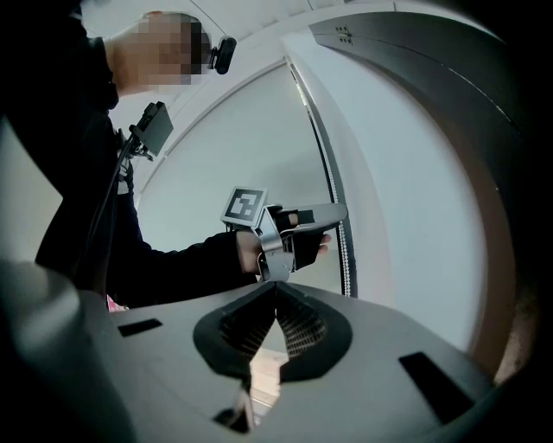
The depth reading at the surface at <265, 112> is 56.9cm.
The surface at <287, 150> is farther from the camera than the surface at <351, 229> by 16.4cm.
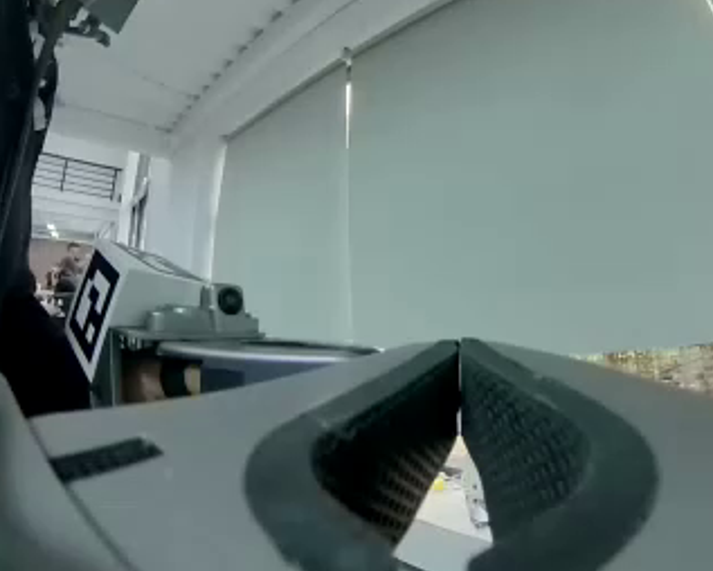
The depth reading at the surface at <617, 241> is 87.0cm.
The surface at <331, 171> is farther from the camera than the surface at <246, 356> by 170.4cm.
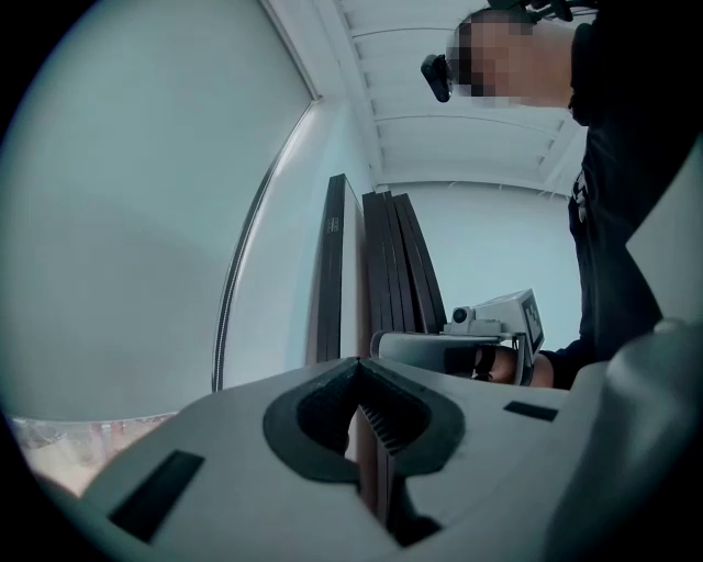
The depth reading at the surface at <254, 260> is 46.7cm.
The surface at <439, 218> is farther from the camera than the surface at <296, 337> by 106.5cm.
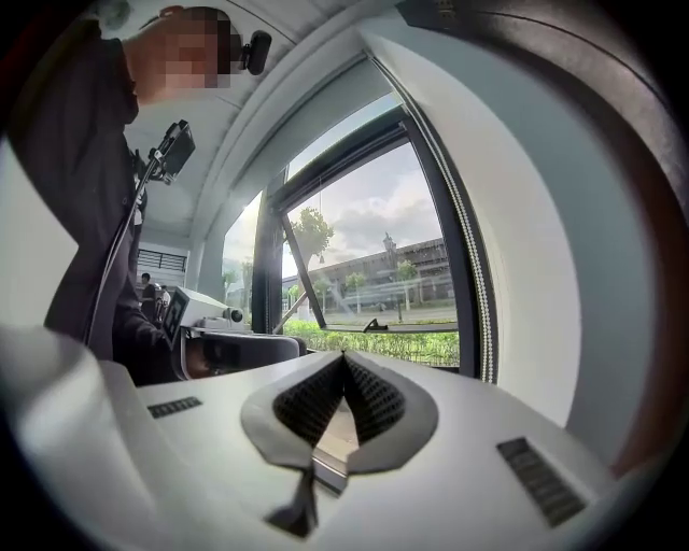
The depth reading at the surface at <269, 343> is 12.0cm.
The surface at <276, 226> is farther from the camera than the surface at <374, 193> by 25.6cm.
